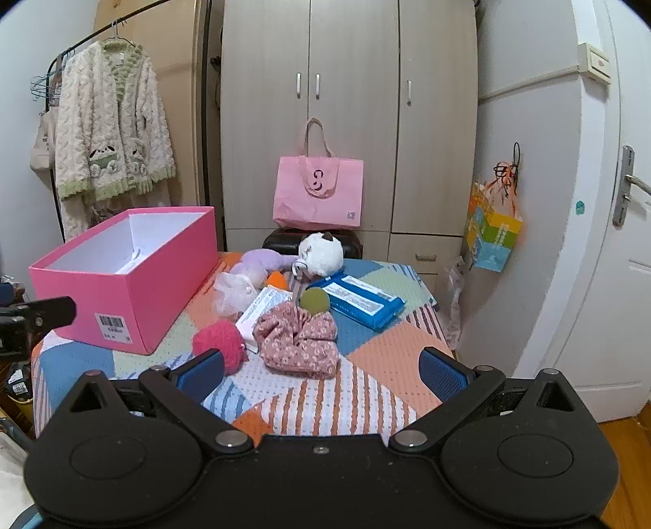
pixel [342, 219] depth estimate ... 1052 mm
closer to viewer pixel [376, 263] vs pixel [187, 69] ... Pixel [376, 263]
pixel [410, 126] camera depth ... 1037 mm
